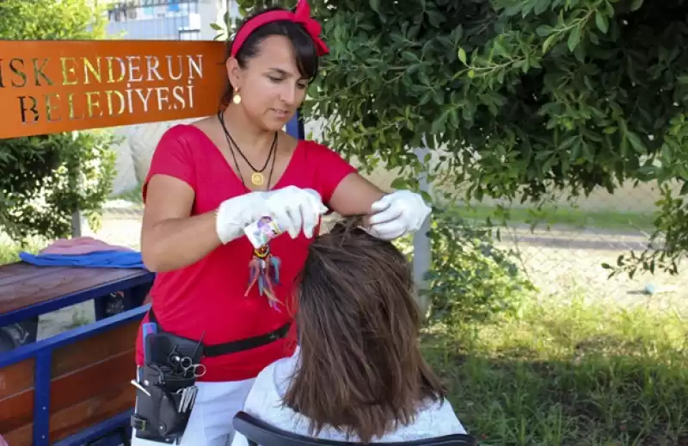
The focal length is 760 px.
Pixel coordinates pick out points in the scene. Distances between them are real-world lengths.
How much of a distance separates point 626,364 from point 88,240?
8.21 feet

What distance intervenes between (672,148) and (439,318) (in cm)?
270

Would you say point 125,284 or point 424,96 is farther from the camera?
point 125,284

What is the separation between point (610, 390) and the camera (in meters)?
3.38

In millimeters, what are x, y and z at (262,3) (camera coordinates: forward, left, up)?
(2295, 246, 663)

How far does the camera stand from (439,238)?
4156 mm

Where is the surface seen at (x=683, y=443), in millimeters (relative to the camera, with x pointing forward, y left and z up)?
(3016, -1350, -878)

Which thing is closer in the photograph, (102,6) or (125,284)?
(125,284)

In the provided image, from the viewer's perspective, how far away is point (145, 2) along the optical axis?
22.7 ft

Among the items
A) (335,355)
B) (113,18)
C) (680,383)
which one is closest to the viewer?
(335,355)

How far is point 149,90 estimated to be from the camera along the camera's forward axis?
7.40 feet

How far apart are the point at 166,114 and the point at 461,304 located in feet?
7.73

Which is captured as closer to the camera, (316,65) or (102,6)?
(316,65)

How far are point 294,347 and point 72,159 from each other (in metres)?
3.60

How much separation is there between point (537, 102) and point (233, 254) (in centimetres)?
90

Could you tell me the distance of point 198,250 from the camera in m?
1.48

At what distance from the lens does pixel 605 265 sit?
10.1 ft

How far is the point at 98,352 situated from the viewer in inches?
97.4

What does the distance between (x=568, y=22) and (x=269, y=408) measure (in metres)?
0.95

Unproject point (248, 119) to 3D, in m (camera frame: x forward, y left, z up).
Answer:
(1.75, 0.22, 0.24)

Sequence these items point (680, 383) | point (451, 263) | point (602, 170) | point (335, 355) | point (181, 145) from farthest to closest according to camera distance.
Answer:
point (451, 263) → point (680, 383) → point (602, 170) → point (181, 145) → point (335, 355)

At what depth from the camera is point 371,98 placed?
2123 millimetres

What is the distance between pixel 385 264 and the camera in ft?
4.54
